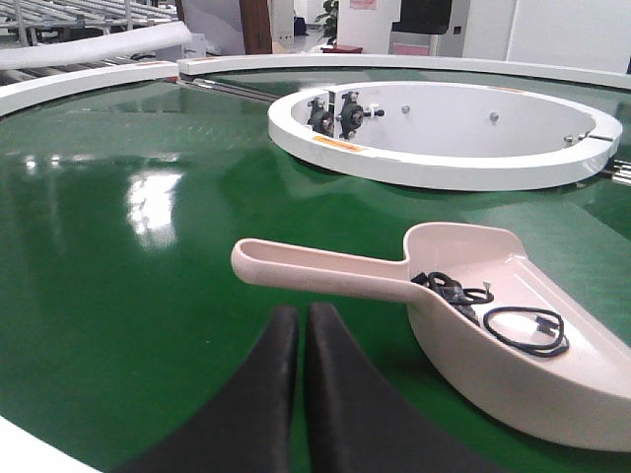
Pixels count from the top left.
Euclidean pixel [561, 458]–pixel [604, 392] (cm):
5.3
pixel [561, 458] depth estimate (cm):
27.5
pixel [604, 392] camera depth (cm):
25.0
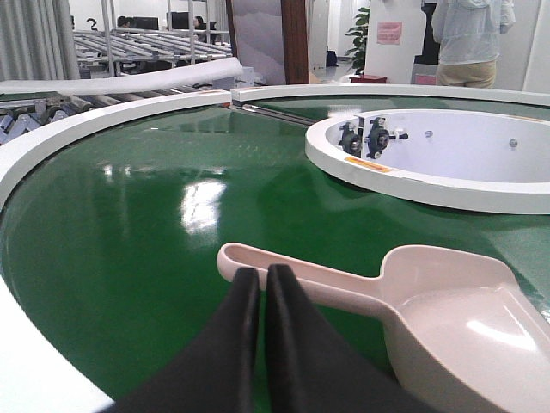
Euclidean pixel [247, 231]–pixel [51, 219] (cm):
25.6
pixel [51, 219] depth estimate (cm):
55.6
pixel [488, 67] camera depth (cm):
289.2
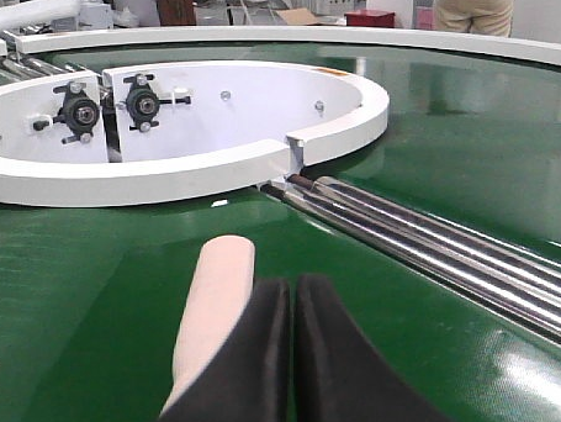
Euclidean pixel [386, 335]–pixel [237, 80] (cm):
80.1
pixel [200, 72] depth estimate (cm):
113.8
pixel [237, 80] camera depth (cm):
113.7
